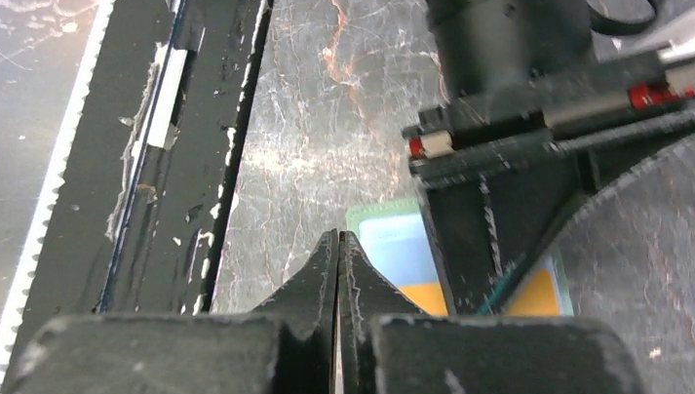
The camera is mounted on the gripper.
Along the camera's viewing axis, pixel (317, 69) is 262 mm out.
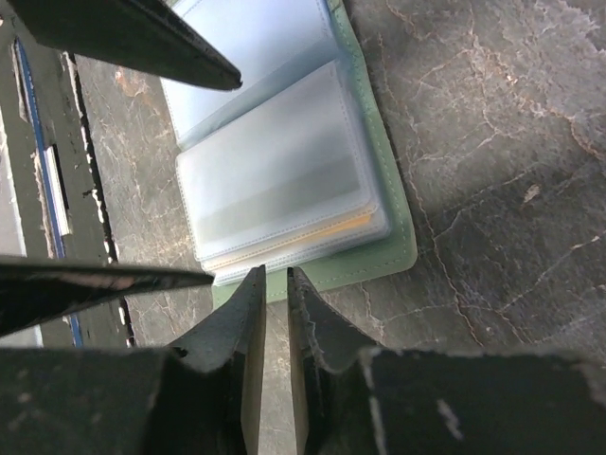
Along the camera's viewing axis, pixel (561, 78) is 122 mm out.
